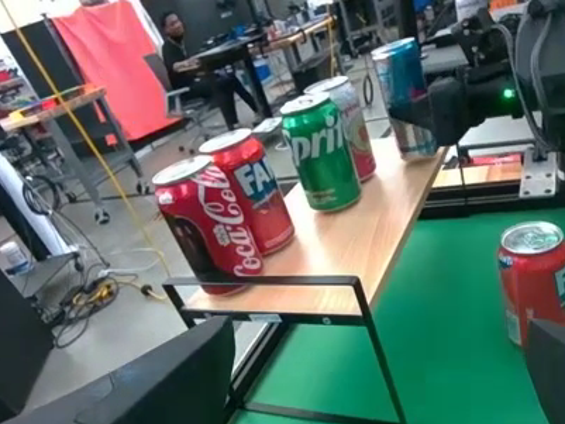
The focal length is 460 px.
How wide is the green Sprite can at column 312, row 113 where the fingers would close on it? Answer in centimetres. 6.1 centimetres
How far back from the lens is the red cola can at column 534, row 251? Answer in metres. 0.401 metres
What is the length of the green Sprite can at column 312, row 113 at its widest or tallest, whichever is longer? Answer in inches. 4.9 inches
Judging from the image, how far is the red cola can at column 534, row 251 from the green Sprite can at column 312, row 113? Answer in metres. 0.252 metres
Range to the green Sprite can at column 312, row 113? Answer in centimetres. 46.2 centimetres
